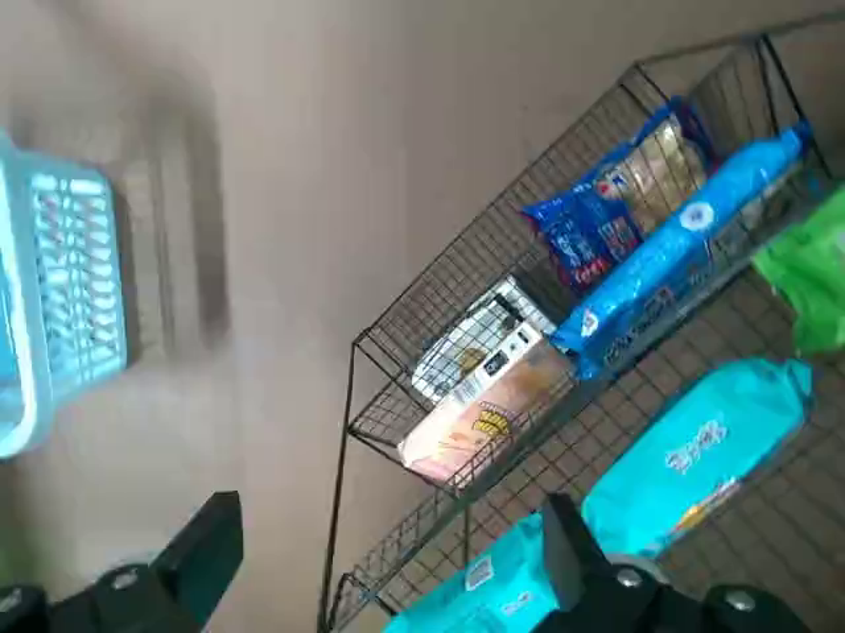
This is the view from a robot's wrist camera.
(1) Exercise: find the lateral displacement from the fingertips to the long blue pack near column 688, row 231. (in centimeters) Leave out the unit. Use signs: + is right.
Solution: +20.1
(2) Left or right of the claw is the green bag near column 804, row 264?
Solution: right
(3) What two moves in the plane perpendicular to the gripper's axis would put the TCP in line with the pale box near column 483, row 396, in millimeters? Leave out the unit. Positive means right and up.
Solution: (+55, -36)
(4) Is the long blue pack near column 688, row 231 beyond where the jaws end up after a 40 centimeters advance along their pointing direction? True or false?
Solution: False.
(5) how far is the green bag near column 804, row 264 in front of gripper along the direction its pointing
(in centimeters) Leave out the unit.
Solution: 5.0
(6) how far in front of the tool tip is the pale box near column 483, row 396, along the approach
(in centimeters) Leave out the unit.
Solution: 25.0
